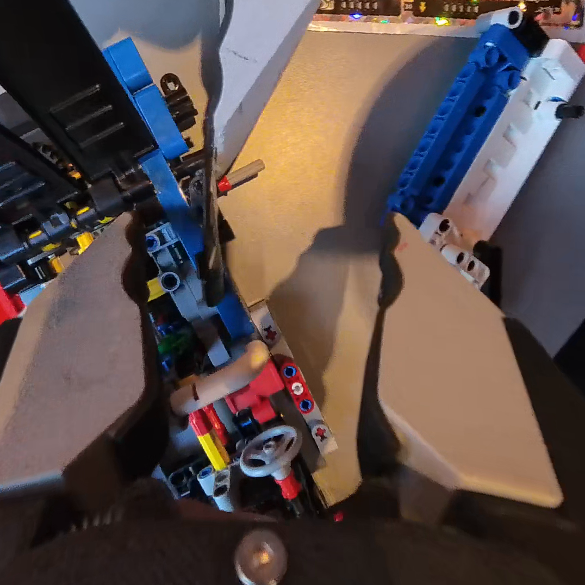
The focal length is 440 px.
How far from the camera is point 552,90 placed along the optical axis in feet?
0.610

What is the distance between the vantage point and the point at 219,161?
0.464 feet

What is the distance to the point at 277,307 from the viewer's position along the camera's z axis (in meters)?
0.200

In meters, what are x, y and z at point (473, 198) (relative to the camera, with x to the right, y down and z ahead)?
(0.079, -0.043, 0.195)

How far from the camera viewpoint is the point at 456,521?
67mm

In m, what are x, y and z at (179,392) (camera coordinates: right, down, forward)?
(-0.036, 0.030, 0.136)

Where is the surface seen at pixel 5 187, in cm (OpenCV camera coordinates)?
(-7.4, -2.7, 10.6)

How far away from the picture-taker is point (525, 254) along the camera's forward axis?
0.211 metres

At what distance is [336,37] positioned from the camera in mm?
178

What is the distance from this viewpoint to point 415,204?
18.9 cm

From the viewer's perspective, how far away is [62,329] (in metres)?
0.084

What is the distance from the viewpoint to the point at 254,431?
0.164 metres
